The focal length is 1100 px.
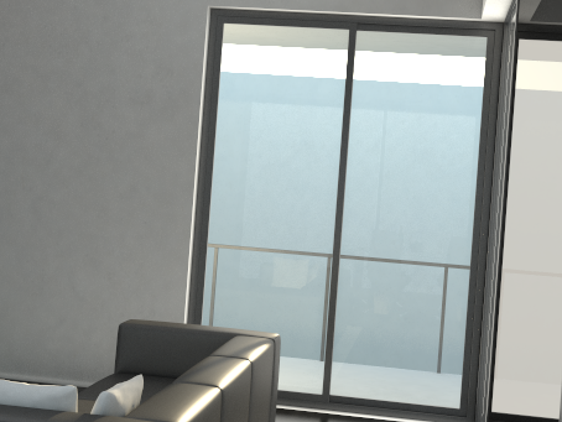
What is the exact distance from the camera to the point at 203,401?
433cm

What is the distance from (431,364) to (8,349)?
2.96 metres

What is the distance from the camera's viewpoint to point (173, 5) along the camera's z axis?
24.7ft

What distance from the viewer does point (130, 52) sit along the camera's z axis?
7.59 m

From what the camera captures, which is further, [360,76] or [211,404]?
[360,76]

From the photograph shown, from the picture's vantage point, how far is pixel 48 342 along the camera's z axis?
7713 mm

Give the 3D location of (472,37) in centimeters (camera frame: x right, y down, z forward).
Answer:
(128, -117, 738)

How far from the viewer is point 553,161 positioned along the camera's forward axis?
11.5 ft

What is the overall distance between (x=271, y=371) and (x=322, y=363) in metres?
1.54

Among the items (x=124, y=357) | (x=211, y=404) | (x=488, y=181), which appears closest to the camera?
(x=211, y=404)

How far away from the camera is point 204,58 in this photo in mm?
7546

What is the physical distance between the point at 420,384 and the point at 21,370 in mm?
2782

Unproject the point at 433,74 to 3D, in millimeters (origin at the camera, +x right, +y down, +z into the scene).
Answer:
(1032, -922, 7427)

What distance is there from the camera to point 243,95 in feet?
24.9

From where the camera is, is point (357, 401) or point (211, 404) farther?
point (357, 401)

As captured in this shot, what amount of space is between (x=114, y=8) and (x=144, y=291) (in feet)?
6.52

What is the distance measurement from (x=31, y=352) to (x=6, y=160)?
1.37 metres

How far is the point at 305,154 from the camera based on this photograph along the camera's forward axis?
24.7 feet

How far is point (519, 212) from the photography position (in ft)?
15.8

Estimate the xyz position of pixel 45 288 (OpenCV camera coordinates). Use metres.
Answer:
(-1.66, 0.55, 7.71)

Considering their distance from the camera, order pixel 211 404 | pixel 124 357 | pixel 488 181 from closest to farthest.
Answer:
pixel 211 404, pixel 124 357, pixel 488 181

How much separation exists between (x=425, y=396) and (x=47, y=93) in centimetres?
335
